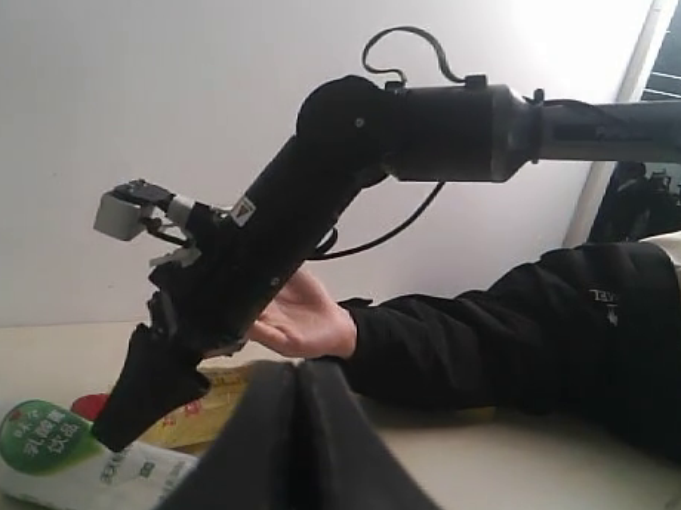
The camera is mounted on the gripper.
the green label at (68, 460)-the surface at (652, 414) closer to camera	the green label at (68, 460)
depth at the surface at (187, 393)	0.451 metres
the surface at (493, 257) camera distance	1.281 metres
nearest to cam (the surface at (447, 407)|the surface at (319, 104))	the surface at (319, 104)
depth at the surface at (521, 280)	0.853 metres
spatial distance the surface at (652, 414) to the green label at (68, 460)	0.618 metres
